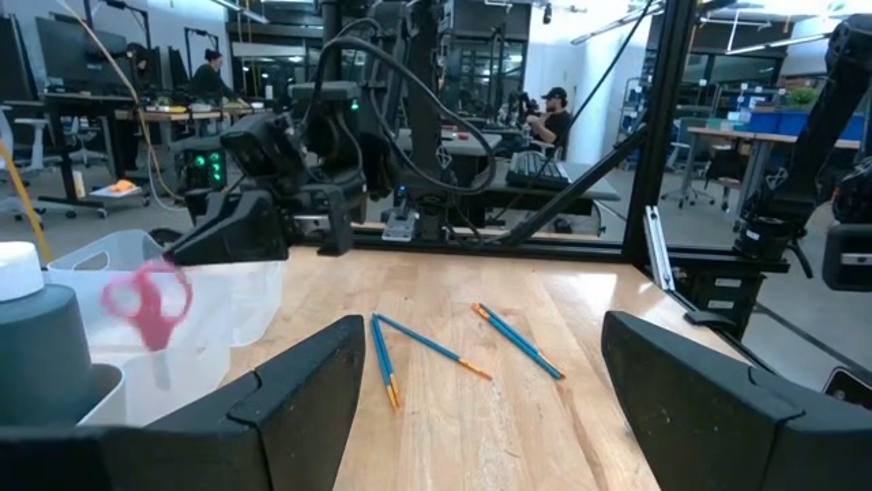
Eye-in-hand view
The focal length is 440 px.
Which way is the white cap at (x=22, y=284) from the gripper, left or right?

Left.

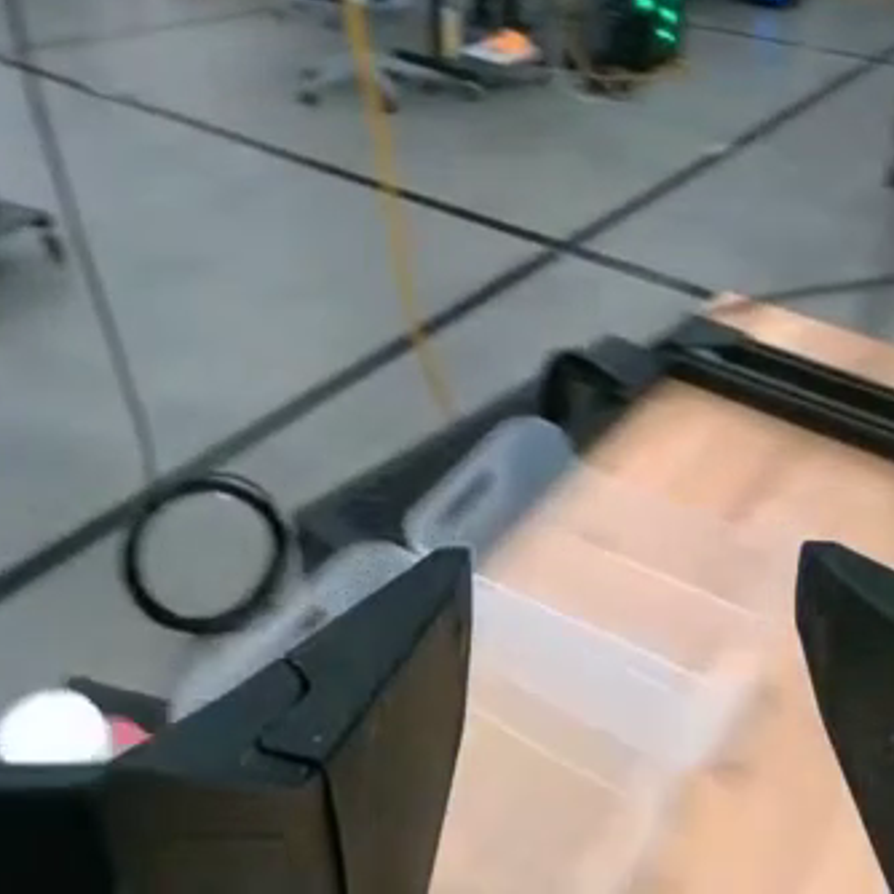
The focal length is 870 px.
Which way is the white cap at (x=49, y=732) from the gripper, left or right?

Left.

